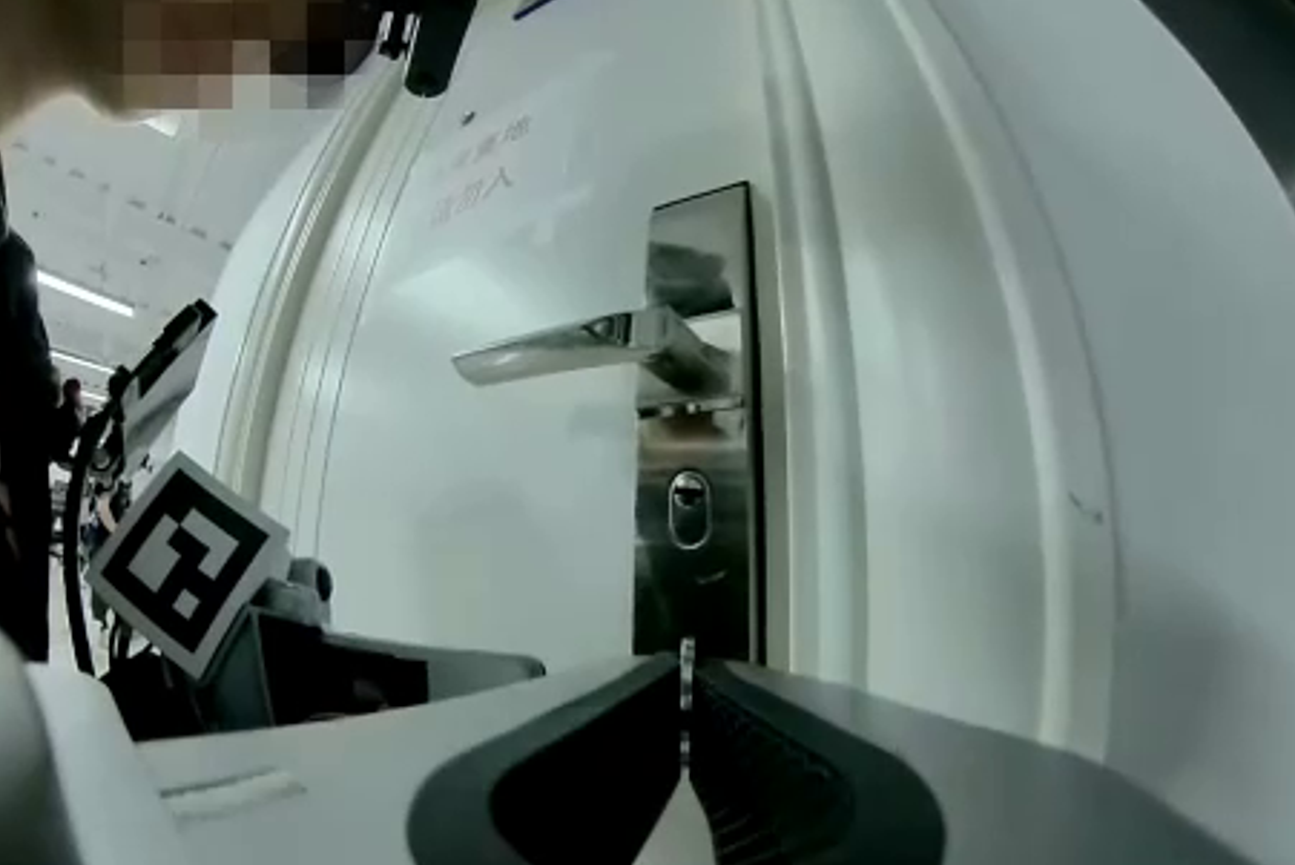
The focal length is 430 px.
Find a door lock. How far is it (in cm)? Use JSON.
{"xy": [690, 510], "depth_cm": 21.3}
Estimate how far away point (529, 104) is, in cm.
39.7
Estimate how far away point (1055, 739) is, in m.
0.106
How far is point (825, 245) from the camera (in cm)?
19.4
